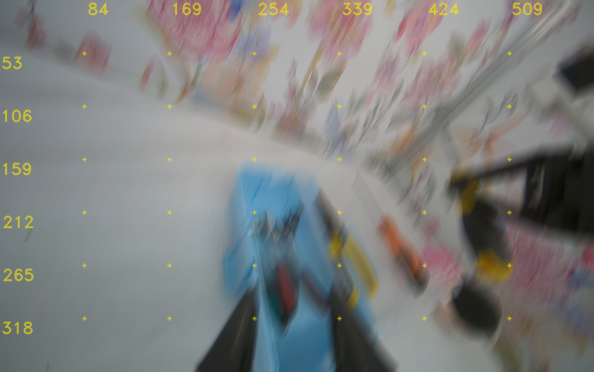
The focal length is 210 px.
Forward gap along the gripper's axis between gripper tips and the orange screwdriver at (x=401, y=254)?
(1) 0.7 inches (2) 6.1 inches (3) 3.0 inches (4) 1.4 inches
2
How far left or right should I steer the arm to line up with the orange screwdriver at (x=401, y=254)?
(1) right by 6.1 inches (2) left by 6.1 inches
1
